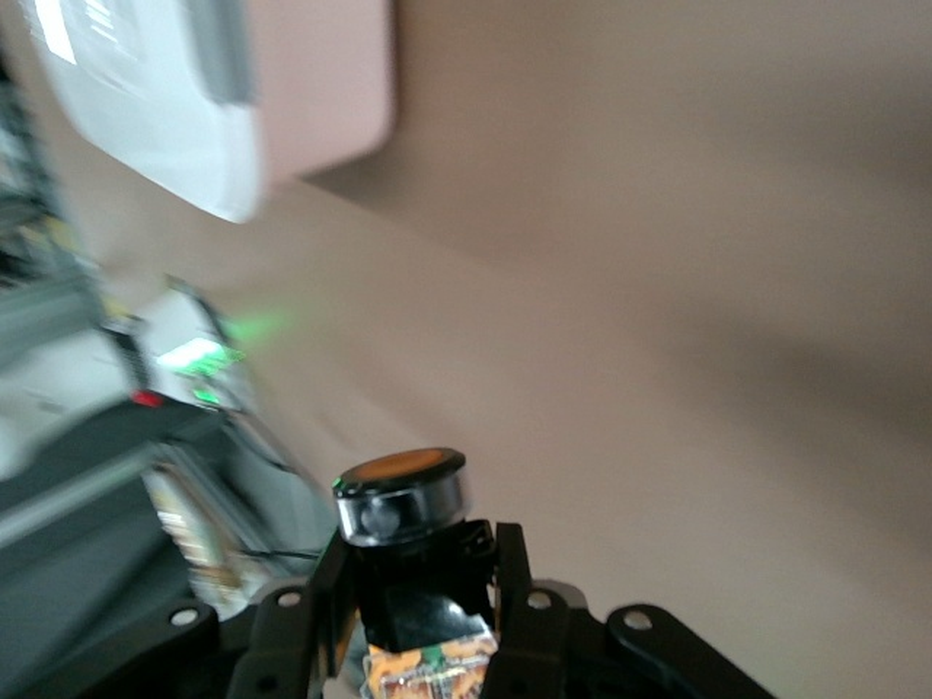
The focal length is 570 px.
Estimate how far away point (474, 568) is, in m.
0.139
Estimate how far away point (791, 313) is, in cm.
30.2
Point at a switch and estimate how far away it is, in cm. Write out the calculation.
Position in the image: (402, 497)
Opposite edges: (338, 511), (465, 485)
Span in pixels = √((465 − 338)² + (511 − 485)²) = 130 px
Actual span ≈ 3.2 cm
Distance from the camera = focal length × actual span / span in pixels = 570 × 3.2 / 130 = 14.0 cm
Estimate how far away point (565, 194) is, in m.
0.370
